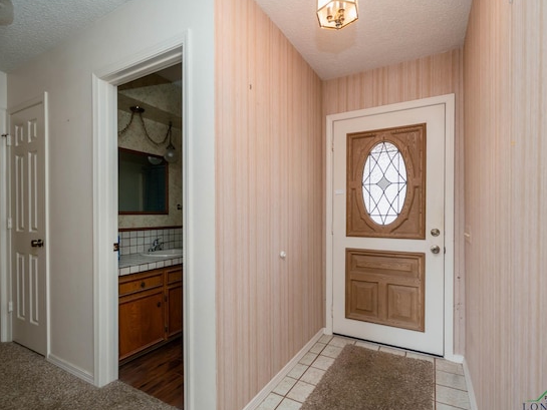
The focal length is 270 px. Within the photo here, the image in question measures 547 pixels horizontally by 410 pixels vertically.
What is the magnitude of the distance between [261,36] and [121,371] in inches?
111

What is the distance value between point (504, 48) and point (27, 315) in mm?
3897

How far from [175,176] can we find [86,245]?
1535mm

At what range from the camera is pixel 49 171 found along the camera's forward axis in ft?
7.65

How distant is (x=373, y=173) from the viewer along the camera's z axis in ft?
9.05

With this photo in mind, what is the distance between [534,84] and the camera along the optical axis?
815mm

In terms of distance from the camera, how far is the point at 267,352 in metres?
1.98

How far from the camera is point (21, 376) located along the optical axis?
6.95ft

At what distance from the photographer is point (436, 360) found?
95.5 inches

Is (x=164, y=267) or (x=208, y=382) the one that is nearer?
(x=208, y=382)

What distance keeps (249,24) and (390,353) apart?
9.65 feet

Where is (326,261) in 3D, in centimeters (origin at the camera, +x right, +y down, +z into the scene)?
(57, 60, 294)

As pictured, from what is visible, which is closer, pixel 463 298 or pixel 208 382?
pixel 208 382

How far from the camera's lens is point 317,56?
2535mm

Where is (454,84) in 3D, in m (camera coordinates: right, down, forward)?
(1.59, -1.07, 2.43)

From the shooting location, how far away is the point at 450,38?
227 centimetres

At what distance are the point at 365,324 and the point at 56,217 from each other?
3016 millimetres

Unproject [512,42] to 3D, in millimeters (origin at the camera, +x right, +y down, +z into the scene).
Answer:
(877, -599, 1011)

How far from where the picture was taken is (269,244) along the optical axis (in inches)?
78.9

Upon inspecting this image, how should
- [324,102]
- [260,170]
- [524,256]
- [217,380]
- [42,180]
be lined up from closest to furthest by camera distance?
[524,256] < [217,380] < [260,170] < [42,180] < [324,102]

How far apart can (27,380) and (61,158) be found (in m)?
1.74

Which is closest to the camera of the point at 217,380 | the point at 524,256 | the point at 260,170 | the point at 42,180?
the point at 524,256

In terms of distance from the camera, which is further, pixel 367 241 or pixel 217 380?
pixel 367 241
